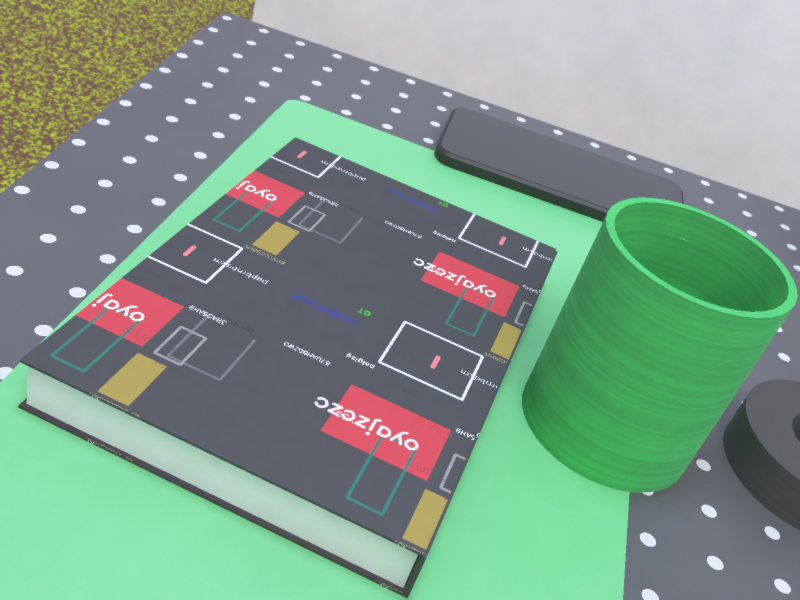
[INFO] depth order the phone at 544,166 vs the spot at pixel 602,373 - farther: phone at 544,166
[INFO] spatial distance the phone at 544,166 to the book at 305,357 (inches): 9.7
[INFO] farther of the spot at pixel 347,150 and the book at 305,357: spot at pixel 347,150
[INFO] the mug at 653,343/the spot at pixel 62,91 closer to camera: mug at 653,343
